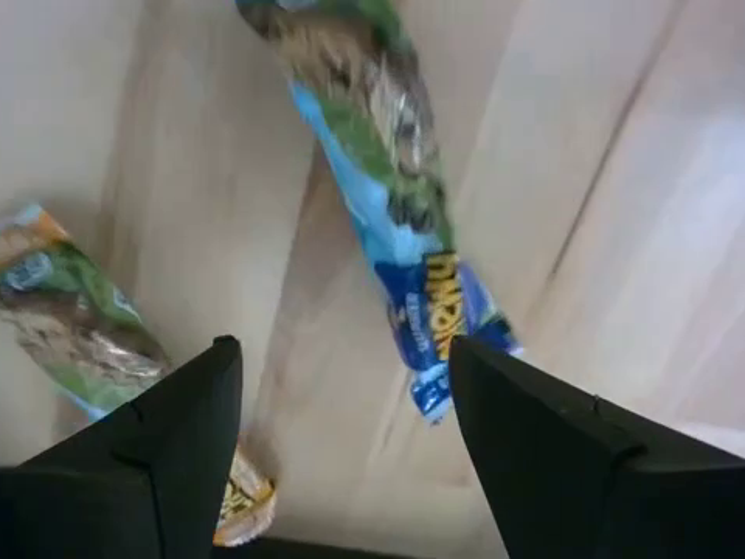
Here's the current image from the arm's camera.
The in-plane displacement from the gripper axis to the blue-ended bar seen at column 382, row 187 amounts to 0.3 inches right and 1.3 inches up.
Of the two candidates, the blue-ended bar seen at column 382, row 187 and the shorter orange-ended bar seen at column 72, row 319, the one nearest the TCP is the blue-ended bar.
